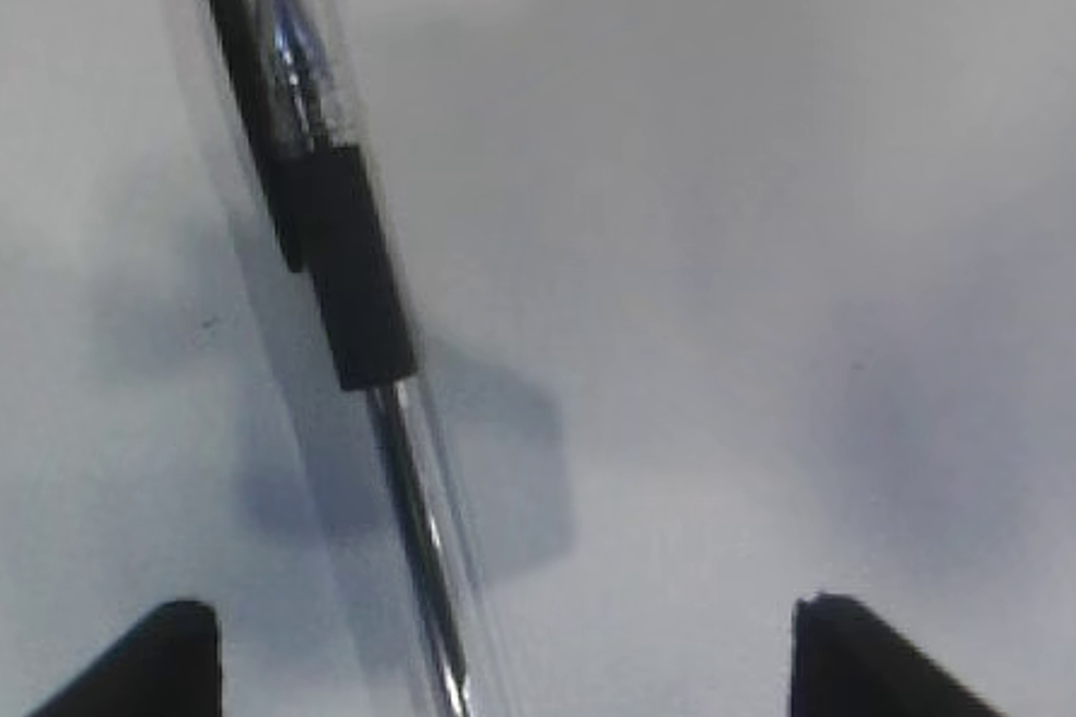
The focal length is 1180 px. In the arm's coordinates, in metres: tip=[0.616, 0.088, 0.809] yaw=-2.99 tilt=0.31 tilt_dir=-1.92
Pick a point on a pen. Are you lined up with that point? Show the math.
Pen: pixel (365, 385)
Going straight down, the gripper lands at: (463, 580)
Offset right in the image ~ -0.013 m
Offset up in the image ~ 0.027 m
Image right, in the arm's axes = (cos(yaw), sin(yaw)) = (cos(-2.99), sin(-2.99)) = (-0.989, -0.151)
Image up, in the arm's axes = (-sin(yaw), cos(yaw)) = (0.151, -0.989)
Move = offset right * image right + offset up * image up = -0.013 * (-0.989, -0.151) + 0.027 * (0.151, -0.989) = (0.017, -0.025) m
Target = tip + move = (0.616, 0.088) + (0.017, -0.025) = (0.633, 0.063) m
Distance to move = sqrt(0.017**2 + (-0.025)**2) = 0.030 m
Lined up (within 0.02 m)? 0.030 >= 0.02, so no
